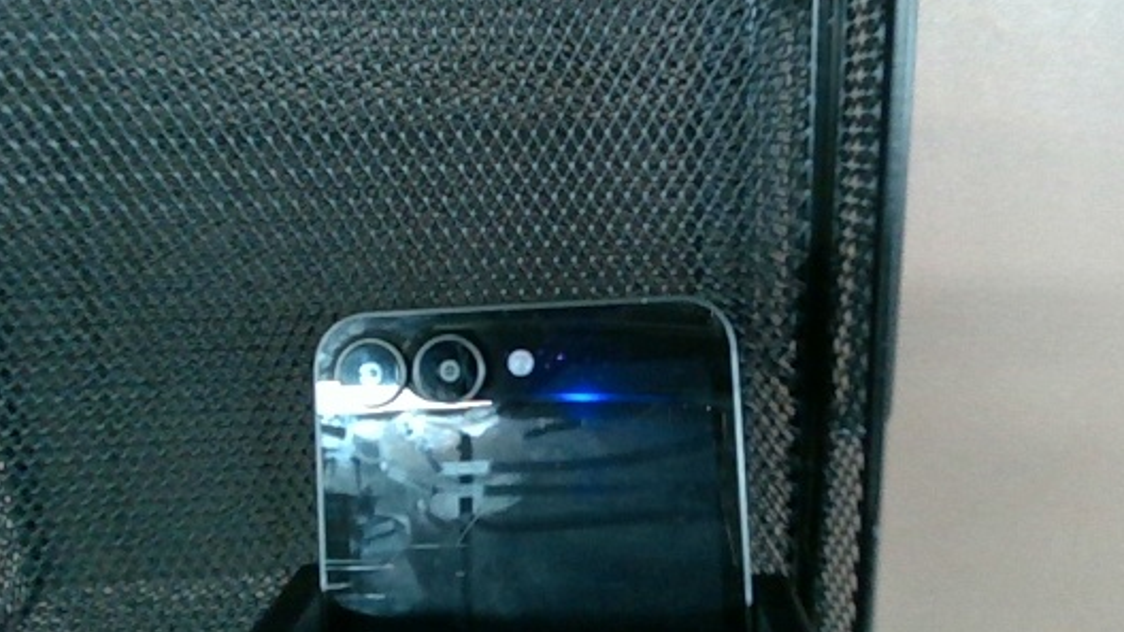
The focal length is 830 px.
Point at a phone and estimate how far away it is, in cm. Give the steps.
Pixel: (531, 475)
Edge pixels: (322, 558), (745, 538)
Span in pixels = sqrt((745 - 322)**2 + (558 - 538)**2) = 423 px
Physical span ~ 7.3 cm
Depth = focal length * physical span / span in pixels = 830 * 7.3 / 423 = 14.3 cm
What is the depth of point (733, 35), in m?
0.269
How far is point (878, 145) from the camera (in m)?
0.136
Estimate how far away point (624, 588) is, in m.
0.142
